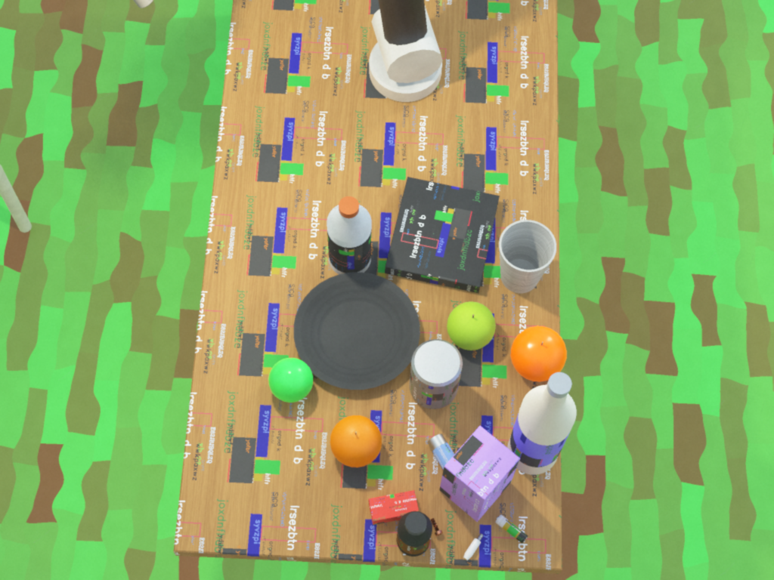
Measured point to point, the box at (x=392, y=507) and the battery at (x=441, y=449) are 0.1 m apart.
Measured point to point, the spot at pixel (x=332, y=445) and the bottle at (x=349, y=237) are 0.3 m apart.
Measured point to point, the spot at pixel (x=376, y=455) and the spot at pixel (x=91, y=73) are 1.5 m apart.
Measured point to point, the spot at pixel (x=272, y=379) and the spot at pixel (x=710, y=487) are 1.2 m apart.
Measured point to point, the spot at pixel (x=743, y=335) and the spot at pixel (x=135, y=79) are 1.5 m apart.
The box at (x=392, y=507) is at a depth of 1.9 m.
